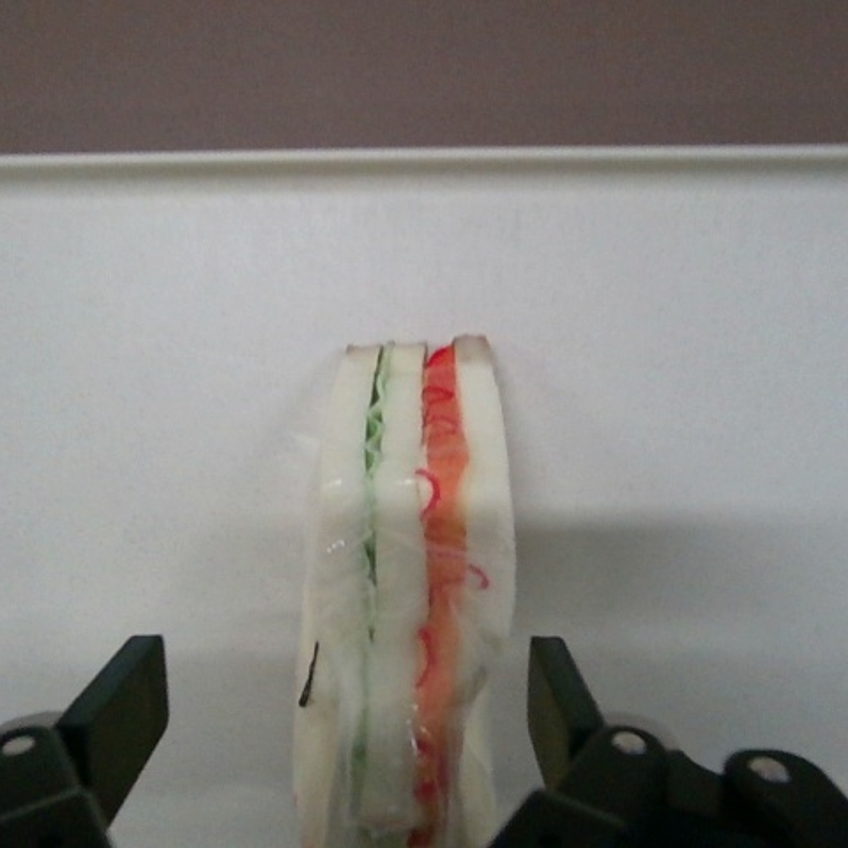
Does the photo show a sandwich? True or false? true
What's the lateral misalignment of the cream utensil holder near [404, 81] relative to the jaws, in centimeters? not found
